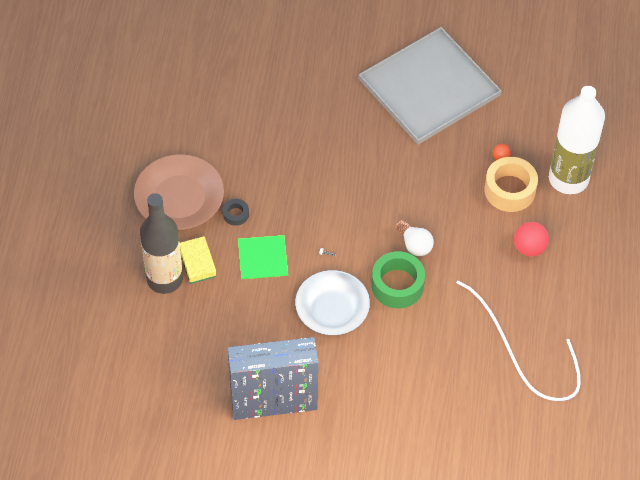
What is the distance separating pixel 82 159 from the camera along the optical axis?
3.900 m

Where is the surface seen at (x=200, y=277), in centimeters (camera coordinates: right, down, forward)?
(-24.8, 7.8, 372.8)

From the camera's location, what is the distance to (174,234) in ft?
11.728

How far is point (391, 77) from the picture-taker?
4.020 m

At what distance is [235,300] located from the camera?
3720mm

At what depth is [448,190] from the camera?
3867 mm

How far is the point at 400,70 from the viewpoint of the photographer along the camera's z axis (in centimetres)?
403.1

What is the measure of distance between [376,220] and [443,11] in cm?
59.0

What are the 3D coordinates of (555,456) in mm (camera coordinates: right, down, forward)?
(464, 427, 3542)

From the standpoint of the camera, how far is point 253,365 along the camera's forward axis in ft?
11.191

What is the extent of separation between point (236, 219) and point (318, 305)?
0.265 m

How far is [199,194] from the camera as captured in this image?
3.851 metres

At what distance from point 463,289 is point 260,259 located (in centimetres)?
42.9

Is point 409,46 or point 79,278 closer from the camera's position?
point 79,278

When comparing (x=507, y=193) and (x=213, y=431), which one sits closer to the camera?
(x=213, y=431)

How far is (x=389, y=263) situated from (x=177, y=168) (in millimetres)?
517

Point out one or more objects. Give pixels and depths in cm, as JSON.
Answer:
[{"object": "bulb", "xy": [416, 238], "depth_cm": 373.6}]
